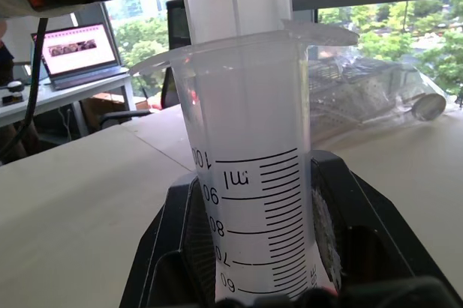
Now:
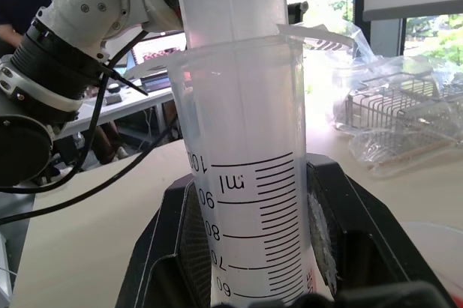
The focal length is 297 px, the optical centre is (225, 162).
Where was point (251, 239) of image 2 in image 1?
moved
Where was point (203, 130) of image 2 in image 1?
moved
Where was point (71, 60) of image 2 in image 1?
out of view
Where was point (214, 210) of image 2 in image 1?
moved
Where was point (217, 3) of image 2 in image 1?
moved
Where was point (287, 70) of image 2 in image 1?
moved
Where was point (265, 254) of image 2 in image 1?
moved
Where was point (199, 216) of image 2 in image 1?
on the gripper
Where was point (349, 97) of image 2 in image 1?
hidden
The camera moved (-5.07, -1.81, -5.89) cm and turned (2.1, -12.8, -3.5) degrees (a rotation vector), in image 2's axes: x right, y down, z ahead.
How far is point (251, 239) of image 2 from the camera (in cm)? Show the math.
Match in image 1: it moved, so can't triangulate
Depth by eye ~ 8.0 cm
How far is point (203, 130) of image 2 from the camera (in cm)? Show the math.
Match in image 1: it moved, so can't triangulate
Depth by eye ~ 7.5 cm
